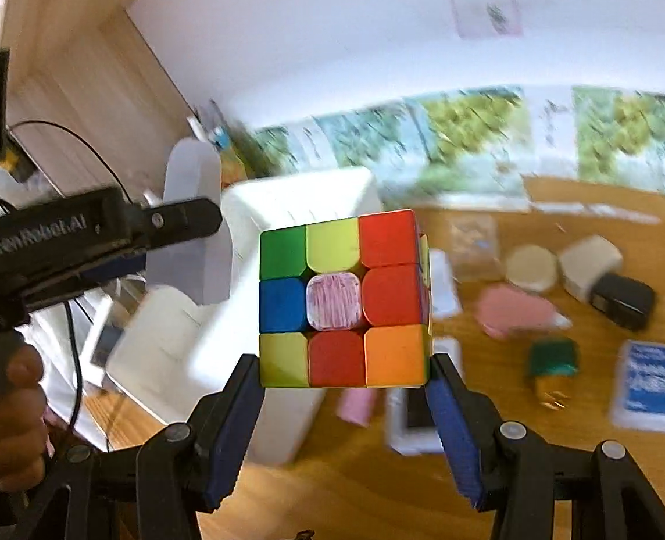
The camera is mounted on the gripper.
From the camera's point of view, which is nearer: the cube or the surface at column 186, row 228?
Looking at the cube and the surface at column 186, row 228, the camera sits closer to the cube.

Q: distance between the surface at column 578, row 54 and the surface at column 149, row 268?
Straight-line distance, the surface at column 578, row 54 to the surface at column 149, row 268: 0.431 m.

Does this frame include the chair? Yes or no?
No

